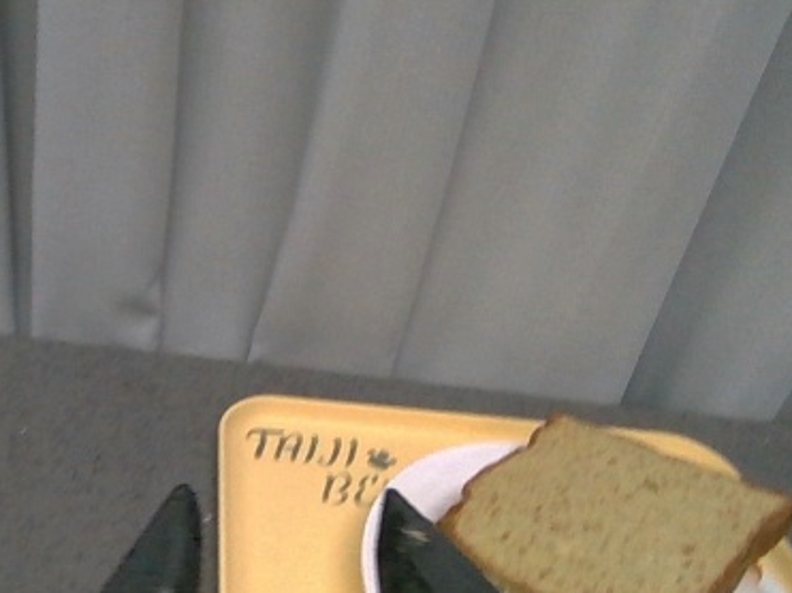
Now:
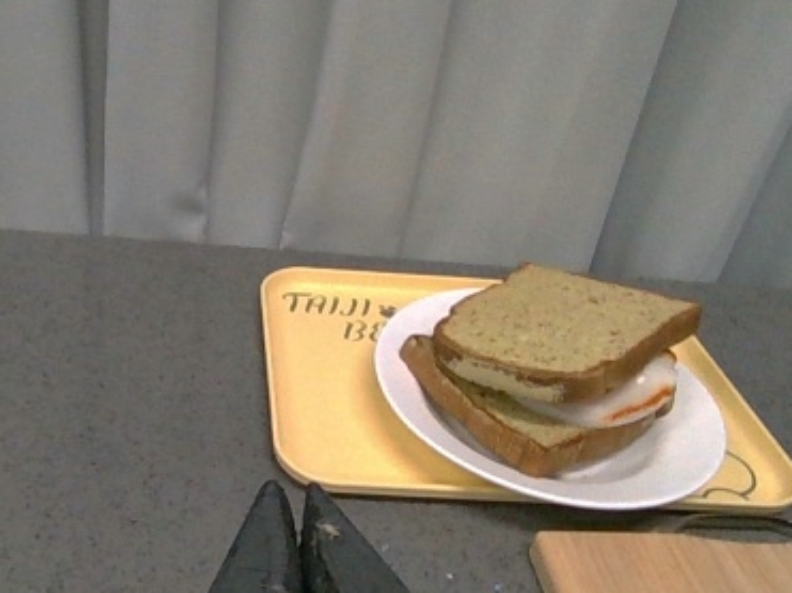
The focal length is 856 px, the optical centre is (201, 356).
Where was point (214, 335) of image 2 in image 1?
[156, 491]
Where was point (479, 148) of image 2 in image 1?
[499, 256]
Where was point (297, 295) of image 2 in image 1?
[266, 433]
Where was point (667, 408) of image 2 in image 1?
out of view
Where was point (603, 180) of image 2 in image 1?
[648, 299]
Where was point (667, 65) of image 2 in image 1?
[735, 165]
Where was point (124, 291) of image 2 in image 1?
[48, 419]
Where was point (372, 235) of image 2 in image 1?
[362, 352]
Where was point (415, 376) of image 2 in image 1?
hidden
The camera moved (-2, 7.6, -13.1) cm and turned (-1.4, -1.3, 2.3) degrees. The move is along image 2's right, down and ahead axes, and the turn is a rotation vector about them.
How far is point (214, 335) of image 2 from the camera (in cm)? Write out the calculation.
Same point in image 1: (156, 491)
Lens distortion: small
Without the rotation = (156, 491) rotated by (1.4, 1.3, -2.3) degrees = (181, 471)
Shift in y = 471 - 335 = 136 px
Pixels from centre = 471 - 356 = 115 px
Depth = (focal length * move down - pixels from centre * move ahead) / shift = (856 * 7.6 - 115 * (-13.1)) / 136 = (6505.6 - (-1506.5)) / 136 = 8012.1 / 136 = 58.9 cm
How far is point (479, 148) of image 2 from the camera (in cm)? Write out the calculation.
Same point in image 1: (499, 256)
Lens distortion: small
Without the rotation = (499, 256) rotated by (1.4, 1.3, -2.3) degrees = (517, 221)
Shift in y = 221 - 148 = 73 px
Pixels from centre = 221 - 356 = -135 px
Depth = (focal length * move down - pixels from centre * move ahead) / shift = (856 * 7.6 - (-135) * (-13.1)) / 73 = (6505.6 - 1768.5) / 73 = 4737.1 / 73 = 64.9 cm
